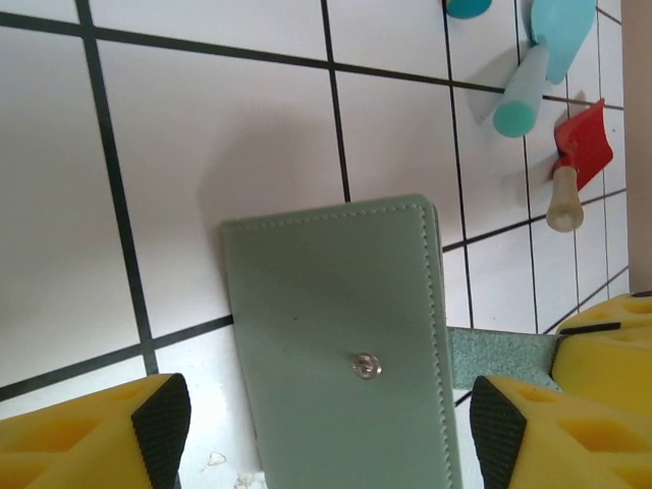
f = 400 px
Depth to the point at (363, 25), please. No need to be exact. Roughly 20 cm
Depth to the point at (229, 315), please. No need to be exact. Roughly 15 cm
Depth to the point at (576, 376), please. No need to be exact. Roughly 11 cm
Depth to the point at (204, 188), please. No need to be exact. Roughly 15 cm
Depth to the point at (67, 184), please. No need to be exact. Roughly 12 cm
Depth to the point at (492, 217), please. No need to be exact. Roughly 28 cm
